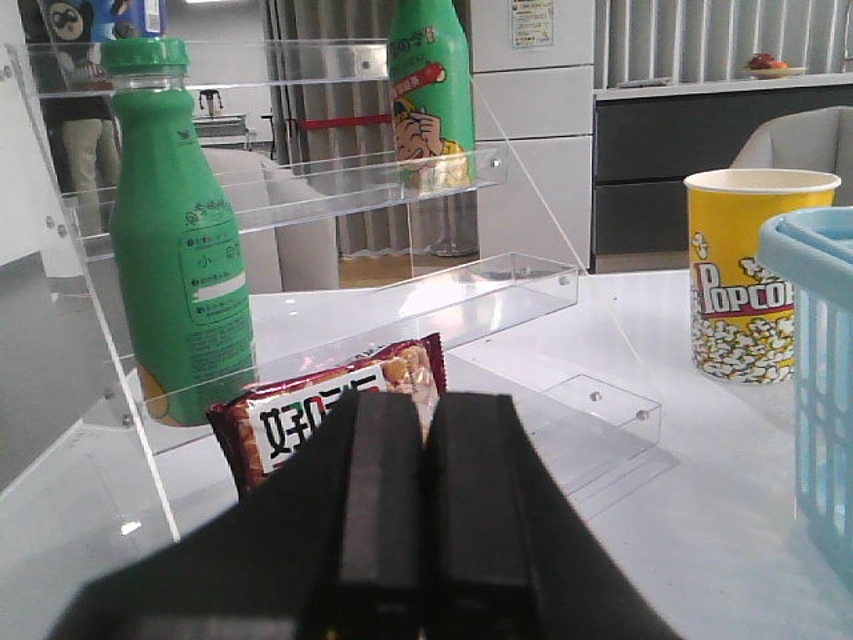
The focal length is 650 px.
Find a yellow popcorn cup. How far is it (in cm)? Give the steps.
Location: (739, 274)
Opposite edges: (763, 168), (763, 383)
Apparent size = 383 − 168 = 215 px
Real size ≈ 19.6 cm
Depth = focal length × real size / apparent size = 650 × 19.6 / 215 = 59.3 cm
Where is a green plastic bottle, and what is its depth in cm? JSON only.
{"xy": [175, 255], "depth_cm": 33.9}
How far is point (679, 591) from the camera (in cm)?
36.3
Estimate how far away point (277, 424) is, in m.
0.338
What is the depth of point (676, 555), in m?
0.390
